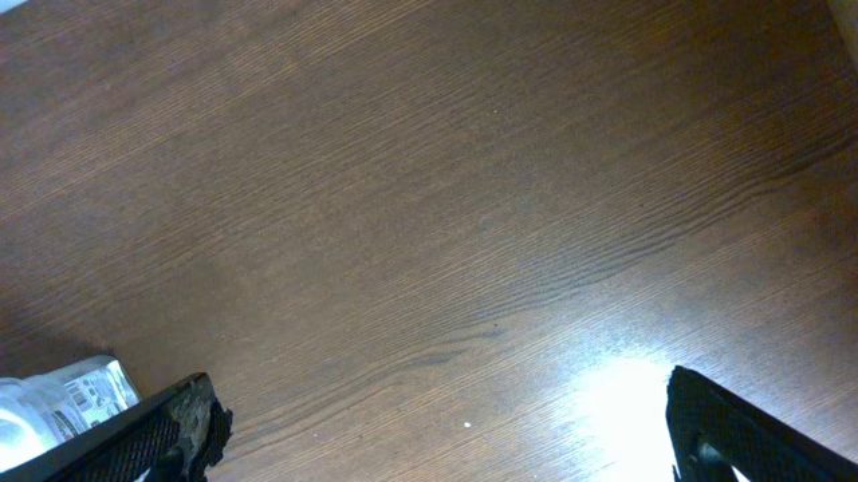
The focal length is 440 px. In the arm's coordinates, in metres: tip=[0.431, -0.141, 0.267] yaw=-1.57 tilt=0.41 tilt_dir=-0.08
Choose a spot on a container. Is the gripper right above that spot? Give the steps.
Container: pixel (55, 403)
Where the gripper would land: (415, 274)
Error right in the image ≈ -0.245 m
Error up in the image ≈ -0.082 m
Image right, in the arm's axes = (cos(yaw), sin(yaw)) = (cos(-1.57), sin(-1.57)) = (0.001, -1.000)
Image up, in the arm's axes = (-sin(yaw), cos(yaw)) = (1.000, 0.001)
Move = error right * image right + error up * image up = -0.245 * (0.001, -1.000) + (-0.082) * (1.000, 0.001) = (-0.082, 0.245) m
New position = tip + move = (0.431, -0.141) + (-0.082, 0.245) = (0.349, 0.104) m
Length of the move = sqrt((-0.082)^2 + 0.245^2) = 0.258 m
Lined up (within 0.02 m)? 0.258 >= 0.02, so no
